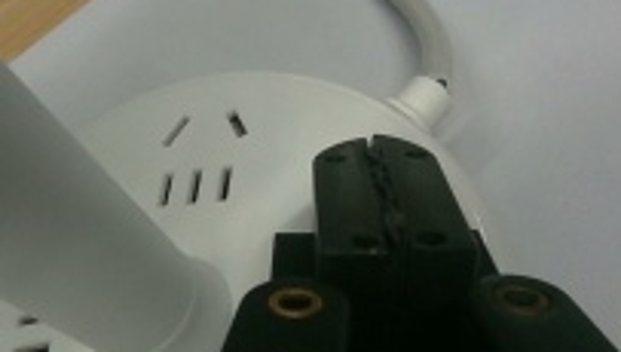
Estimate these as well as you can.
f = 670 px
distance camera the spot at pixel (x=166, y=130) 143 mm
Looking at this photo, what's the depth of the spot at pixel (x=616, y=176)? 140 mm
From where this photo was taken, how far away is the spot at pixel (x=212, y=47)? 199 mm
